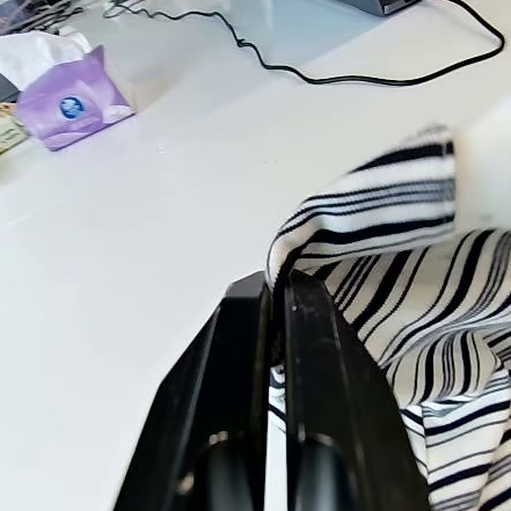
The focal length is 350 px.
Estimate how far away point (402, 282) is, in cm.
11.9
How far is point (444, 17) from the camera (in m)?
0.377
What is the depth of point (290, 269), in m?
0.081
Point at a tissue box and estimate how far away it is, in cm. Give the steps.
Position in the image: (73, 101)
Opposite edges: (23, 124), (112, 82)
Apparent size = sqrt((112 - 23)^2 + (124 - 82)^2) = 98 px
True size: about 10.9 cm
Depth = focal length * true size / apparent size = 350 * 10.9 / 98 = 38.9 cm
